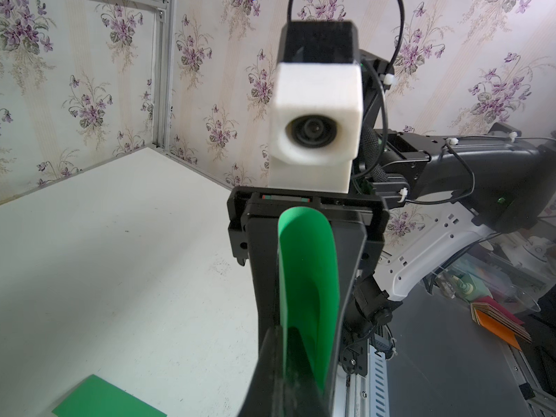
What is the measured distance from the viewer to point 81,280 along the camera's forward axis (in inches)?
16.93

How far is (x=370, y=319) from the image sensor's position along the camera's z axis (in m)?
0.476

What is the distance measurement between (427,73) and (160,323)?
2.521ft

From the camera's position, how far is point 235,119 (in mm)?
762

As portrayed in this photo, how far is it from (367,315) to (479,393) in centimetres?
34.6

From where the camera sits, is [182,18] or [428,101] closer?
[428,101]

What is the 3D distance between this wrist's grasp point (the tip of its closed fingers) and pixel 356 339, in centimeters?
47.8

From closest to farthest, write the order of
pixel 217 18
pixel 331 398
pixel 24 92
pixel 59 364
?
pixel 331 398 → pixel 59 364 → pixel 24 92 → pixel 217 18

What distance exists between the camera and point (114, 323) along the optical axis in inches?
15.72

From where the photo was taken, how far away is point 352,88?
0.077 meters

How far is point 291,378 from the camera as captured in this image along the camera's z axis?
2.64 inches

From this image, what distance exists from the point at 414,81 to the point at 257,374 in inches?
27.44

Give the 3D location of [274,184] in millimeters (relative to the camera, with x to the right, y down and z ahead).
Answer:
(-2, -14, 144)

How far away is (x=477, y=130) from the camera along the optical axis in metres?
0.565

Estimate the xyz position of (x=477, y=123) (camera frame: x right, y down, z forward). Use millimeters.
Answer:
(497, -198, 557)

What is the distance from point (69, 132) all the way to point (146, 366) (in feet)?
1.801

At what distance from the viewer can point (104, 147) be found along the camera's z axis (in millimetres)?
694

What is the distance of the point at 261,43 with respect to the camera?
63.8 centimetres

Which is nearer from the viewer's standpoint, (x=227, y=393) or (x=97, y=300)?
(x=227, y=393)

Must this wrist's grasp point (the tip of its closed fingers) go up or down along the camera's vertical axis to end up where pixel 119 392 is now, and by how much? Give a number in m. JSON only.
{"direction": "down", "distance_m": 0.192}

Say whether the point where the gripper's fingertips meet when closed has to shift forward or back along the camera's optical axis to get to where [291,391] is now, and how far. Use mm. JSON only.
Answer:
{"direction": "back", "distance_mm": 33}

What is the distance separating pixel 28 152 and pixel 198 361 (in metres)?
0.553

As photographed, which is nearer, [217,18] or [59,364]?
[59,364]

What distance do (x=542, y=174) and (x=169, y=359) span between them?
1.918ft

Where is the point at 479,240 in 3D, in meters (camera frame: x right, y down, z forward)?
(0.345, 0.052, 0.387)

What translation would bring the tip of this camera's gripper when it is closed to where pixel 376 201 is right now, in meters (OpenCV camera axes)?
(0.059, -0.054, 0.050)

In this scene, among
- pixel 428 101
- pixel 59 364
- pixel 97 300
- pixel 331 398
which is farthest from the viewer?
pixel 428 101
